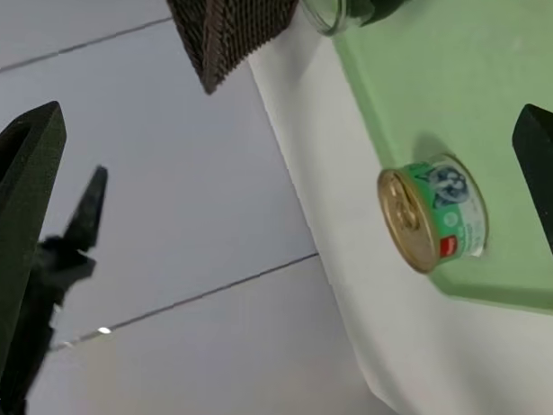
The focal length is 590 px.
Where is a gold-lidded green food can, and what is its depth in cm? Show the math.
Position in the image: (432, 207)
Edges: (418, 162), (450, 259)
Span in pixels = sqrt((450 - 418)^2 + (259 - 162)^2) = 102 px
True span: about 5.7 cm
Depth = focal length * true span / span in pixels = 590 * 5.7 / 102 = 33.0 cm
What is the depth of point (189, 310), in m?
0.82
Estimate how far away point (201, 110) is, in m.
0.87
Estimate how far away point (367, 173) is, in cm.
50.7
